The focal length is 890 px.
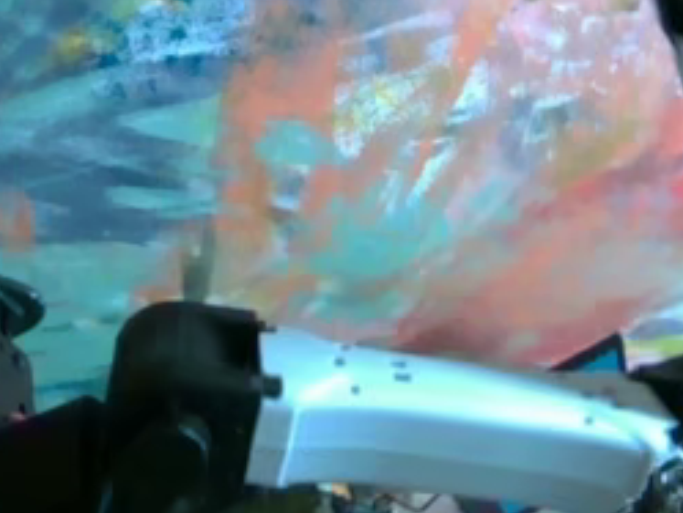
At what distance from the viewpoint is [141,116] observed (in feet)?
3.395

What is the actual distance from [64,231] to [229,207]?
22.6 cm

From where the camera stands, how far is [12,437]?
41.7 cm

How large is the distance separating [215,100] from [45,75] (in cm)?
20.5

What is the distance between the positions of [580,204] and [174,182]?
64.6cm

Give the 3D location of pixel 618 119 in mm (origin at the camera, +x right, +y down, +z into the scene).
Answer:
(376, -193, 1298)

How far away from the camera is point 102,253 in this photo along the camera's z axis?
121.4cm

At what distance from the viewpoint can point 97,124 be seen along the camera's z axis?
1026mm

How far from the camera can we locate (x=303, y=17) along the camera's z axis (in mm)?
991

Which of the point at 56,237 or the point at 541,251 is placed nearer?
the point at 56,237

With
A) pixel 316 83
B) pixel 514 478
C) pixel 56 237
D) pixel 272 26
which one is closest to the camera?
pixel 514 478

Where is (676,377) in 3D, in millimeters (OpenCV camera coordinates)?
(165, 60, 483)

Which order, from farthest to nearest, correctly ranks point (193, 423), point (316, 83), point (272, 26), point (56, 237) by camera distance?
point (56, 237), point (316, 83), point (272, 26), point (193, 423)

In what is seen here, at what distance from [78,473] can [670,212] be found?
1.305 m

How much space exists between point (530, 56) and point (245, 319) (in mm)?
809

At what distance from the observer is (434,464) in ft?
1.405

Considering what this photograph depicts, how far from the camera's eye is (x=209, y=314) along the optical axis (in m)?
0.437

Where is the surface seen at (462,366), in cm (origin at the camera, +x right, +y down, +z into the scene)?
(5.7, 5.3, 45.6)

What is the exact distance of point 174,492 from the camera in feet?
1.296

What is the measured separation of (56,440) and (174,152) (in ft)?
2.393

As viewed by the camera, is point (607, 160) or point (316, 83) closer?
point (316, 83)

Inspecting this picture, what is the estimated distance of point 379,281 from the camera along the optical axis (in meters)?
1.448

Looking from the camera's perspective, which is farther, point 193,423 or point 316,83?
point 316,83
